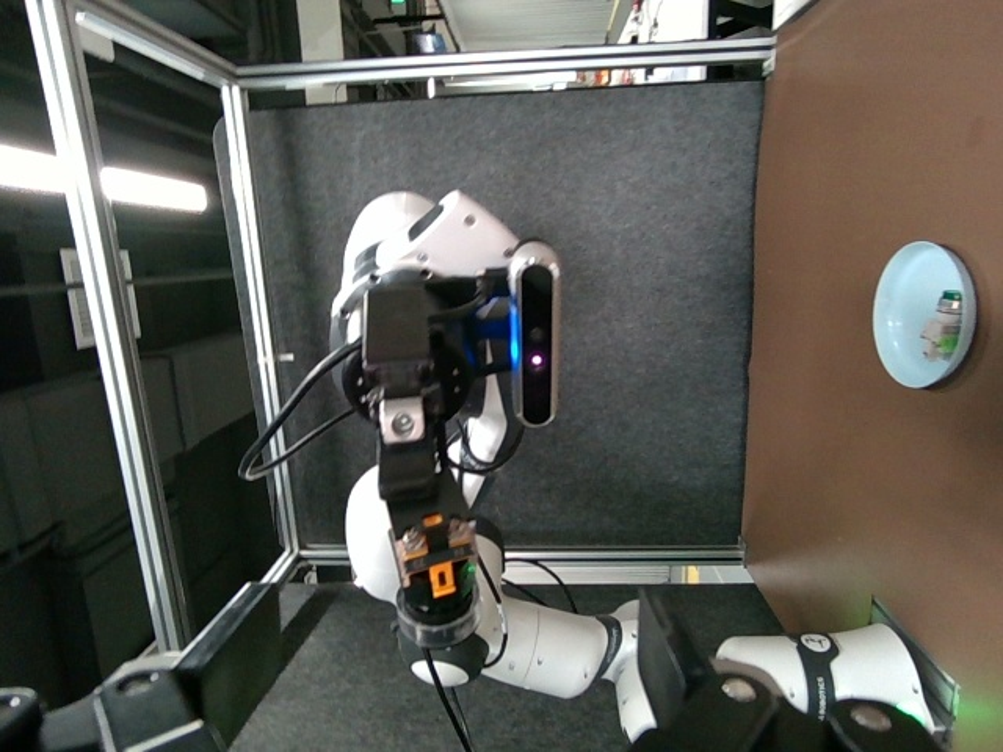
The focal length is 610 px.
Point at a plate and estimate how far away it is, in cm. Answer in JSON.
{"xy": [925, 328], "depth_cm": 75.6}
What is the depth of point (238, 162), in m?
1.42
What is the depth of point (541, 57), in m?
1.32
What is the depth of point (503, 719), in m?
1.12
